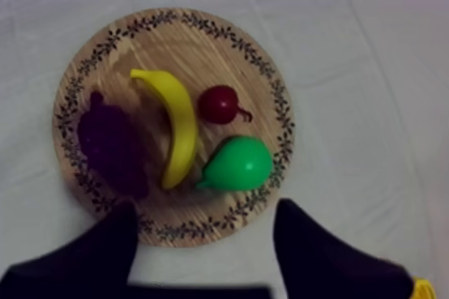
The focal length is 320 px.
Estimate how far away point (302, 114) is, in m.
0.433
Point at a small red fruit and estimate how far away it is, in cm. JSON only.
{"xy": [219, 104], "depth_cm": 35.5}
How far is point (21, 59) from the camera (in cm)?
32.5
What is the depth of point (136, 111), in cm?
36.7
